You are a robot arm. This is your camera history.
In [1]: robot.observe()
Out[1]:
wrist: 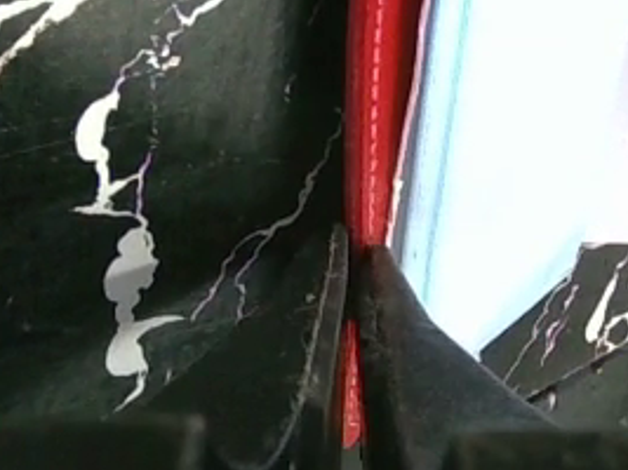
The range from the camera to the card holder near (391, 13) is 125 millimeters.
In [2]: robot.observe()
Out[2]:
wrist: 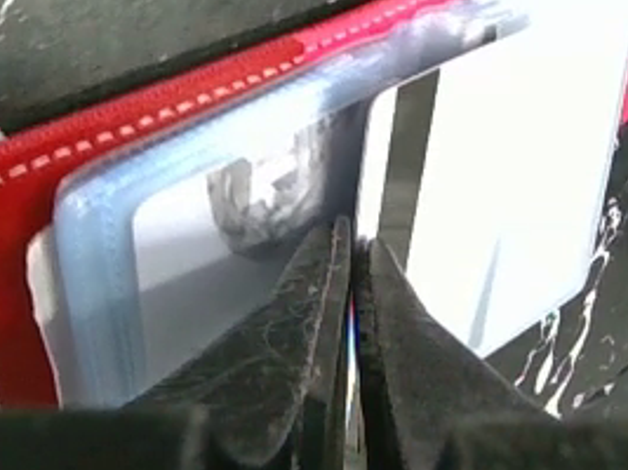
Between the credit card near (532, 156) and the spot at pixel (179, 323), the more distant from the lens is the credit card near (532, 156).
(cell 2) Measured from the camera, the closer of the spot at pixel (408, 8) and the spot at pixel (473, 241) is the spot at pixel (408, 8).
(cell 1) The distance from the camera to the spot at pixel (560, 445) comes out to 34 millimeters.
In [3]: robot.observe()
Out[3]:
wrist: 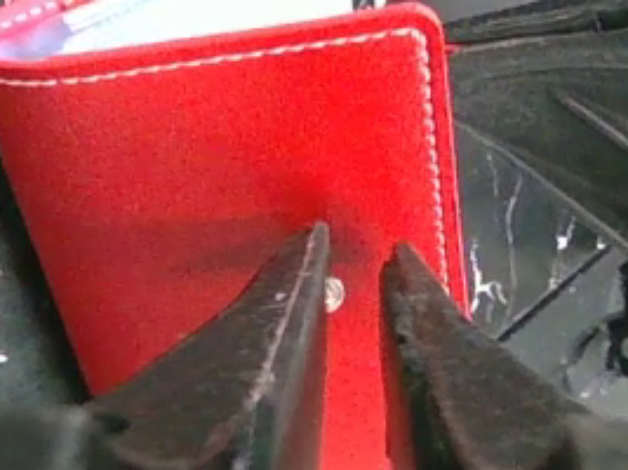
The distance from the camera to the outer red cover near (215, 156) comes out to 143 millimeters.
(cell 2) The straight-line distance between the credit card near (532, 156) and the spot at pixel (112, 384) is 100 millimeters.
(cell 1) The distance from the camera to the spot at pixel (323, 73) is 140 millimeters.
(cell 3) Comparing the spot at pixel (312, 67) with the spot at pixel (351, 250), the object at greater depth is the spot at pixel (351, 250).
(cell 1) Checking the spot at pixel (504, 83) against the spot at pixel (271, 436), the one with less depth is the spot at pixel (271, 436).
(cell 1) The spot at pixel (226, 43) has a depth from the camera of 124 millimeters.
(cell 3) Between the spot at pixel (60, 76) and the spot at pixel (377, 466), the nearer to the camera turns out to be the spot at pixel (60, 76).
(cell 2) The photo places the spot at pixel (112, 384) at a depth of 136 millimeters.
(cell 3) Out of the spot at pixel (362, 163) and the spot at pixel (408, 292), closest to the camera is the spot at pixel (408, 292).
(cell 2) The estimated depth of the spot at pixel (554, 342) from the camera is 277 millimeters.
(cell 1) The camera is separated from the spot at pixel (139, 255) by 137 millimeters.
